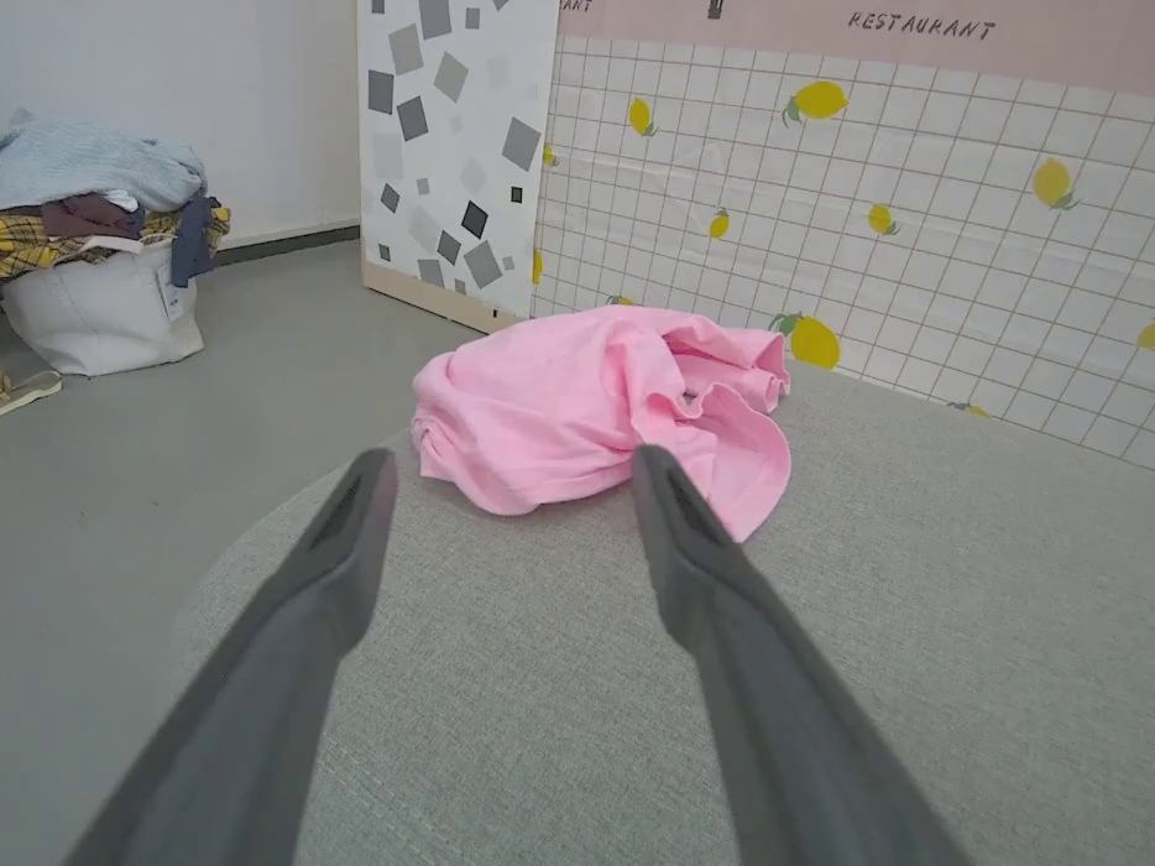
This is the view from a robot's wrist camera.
For the white bag, the width is twenty-one centimetres.
The camera sees the yellow plaid cloth at a depth of ninety-seven centimetres.
In this photo, of the grey cushion and the white bag, the more distant one is the white bag.
